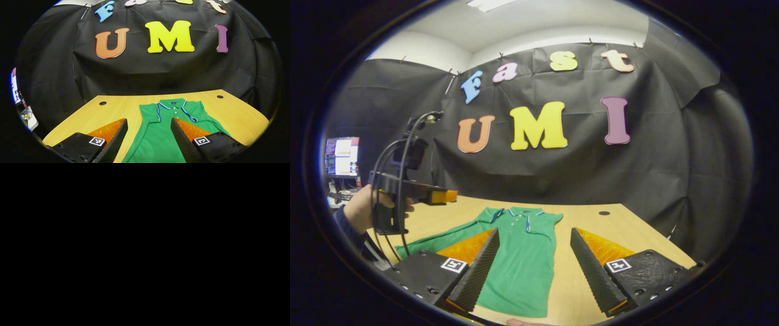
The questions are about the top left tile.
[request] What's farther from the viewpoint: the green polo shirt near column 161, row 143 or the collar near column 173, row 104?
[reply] The collar
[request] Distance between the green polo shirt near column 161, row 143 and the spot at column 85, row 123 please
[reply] 14.7 inches
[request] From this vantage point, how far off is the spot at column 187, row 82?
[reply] 22.4 inches
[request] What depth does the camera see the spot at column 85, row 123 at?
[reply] 11.4 inches
